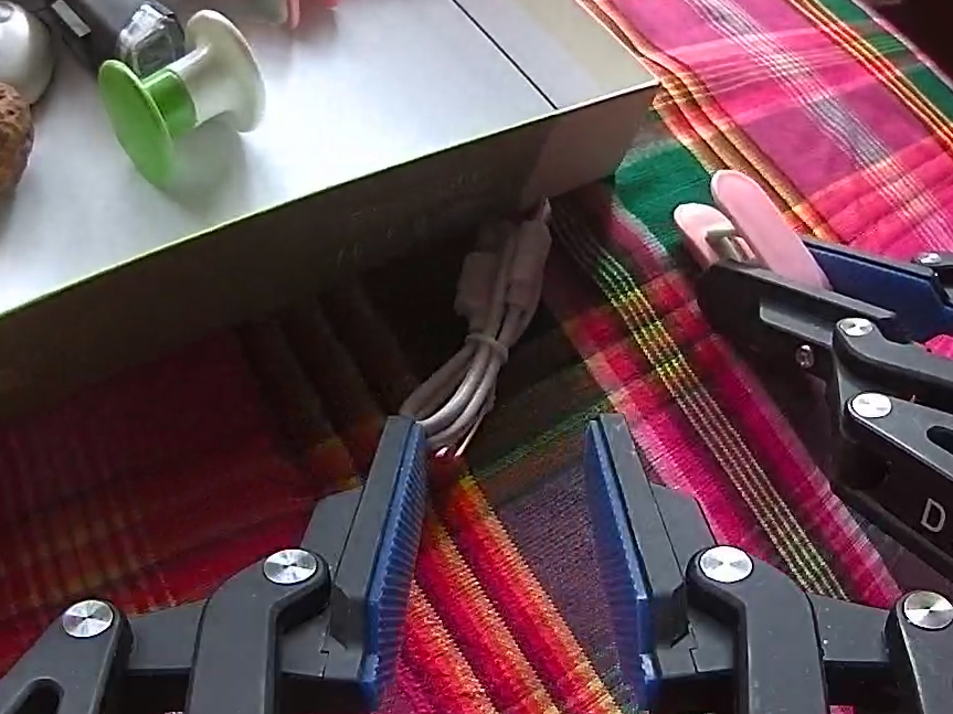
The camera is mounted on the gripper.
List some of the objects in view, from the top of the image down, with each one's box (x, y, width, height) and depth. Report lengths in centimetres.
1. green and white spool: [98, 10, 167, 178], 14.6 cm
2. white usb cable: [402, 202, 148, 250], 15.0 cm

